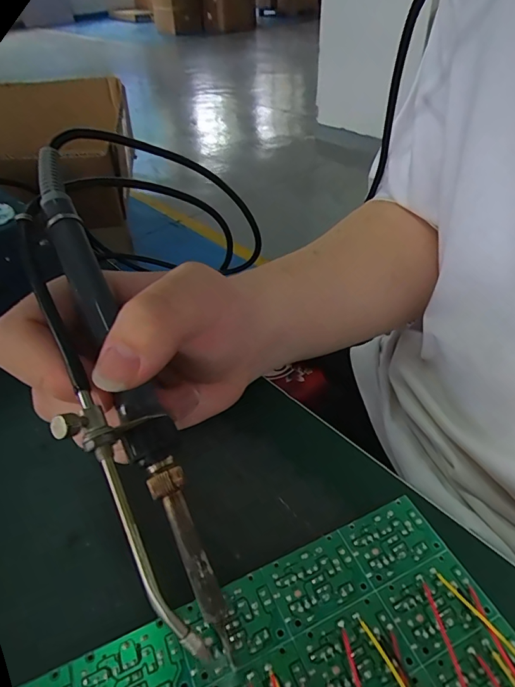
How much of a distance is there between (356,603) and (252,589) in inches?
1.52

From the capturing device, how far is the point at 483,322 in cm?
26.7

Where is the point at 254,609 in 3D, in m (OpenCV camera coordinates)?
(-0.001, 0.097, 0.158)

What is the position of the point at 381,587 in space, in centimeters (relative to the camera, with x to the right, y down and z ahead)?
(4.6, 9.2, 16.4)

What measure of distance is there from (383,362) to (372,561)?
0.765 ft

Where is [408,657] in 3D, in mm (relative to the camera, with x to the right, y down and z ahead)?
(51, 106, 148)

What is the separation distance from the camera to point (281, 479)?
214 mm

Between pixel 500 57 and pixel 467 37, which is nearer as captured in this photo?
pixel 500 57

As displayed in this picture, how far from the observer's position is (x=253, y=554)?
7.40 inches

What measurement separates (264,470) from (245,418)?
0.108 feet

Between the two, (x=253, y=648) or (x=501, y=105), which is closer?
(x=253, y=648)

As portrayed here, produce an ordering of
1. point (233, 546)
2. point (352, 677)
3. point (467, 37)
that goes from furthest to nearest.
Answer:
1. point (467, 37)
2. point (233, 546)
3. point (352, 677)

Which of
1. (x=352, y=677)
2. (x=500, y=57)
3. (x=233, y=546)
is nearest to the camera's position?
(x=352, y=677)

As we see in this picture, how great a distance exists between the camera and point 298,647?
150mm

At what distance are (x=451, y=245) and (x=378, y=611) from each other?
8.43 inches

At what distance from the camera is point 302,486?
0.693 ft

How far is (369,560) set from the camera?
0.171 metres

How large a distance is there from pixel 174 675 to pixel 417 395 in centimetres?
23.8

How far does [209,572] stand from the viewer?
0.146m

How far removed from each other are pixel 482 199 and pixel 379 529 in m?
0.190

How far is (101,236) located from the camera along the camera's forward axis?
41.9cm

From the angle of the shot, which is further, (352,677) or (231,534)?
(231,534)

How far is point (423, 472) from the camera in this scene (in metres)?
0.282
